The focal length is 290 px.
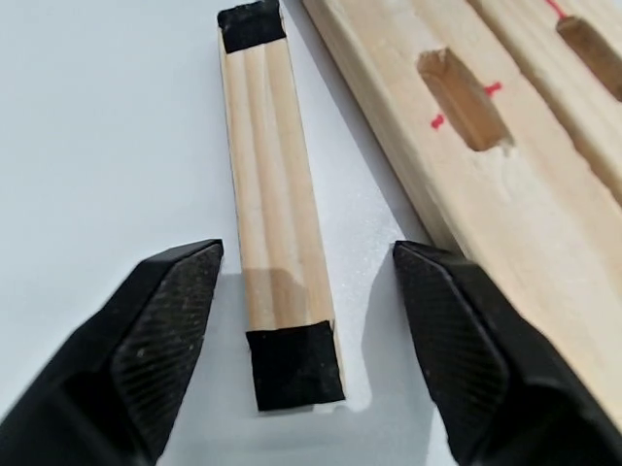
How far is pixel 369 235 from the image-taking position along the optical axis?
104mm

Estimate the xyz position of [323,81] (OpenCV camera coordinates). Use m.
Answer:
(0.006, -0.065, 0.120)

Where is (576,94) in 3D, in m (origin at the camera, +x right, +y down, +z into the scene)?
(0.087, -0.047, 0.094)

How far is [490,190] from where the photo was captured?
87 millimetres

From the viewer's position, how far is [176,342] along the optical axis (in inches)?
2.73

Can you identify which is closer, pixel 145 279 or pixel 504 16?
pixel 145 279

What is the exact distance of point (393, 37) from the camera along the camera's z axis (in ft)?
0.334

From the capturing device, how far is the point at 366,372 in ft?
0.300

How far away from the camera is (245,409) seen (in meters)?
0.091

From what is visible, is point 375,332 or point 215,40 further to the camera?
point 215,40

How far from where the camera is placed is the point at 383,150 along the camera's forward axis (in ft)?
0.364

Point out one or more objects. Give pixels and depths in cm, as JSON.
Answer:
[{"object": "short crossbar", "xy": [276, 195], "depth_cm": 9.6}]

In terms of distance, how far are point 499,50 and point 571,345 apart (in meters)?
0.095

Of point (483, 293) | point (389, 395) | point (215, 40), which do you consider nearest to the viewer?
point (483, 293)

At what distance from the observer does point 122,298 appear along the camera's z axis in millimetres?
60

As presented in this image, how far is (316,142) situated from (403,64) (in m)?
0.039

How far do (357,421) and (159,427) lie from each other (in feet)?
0.177

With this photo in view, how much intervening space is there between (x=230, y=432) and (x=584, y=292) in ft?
0.355
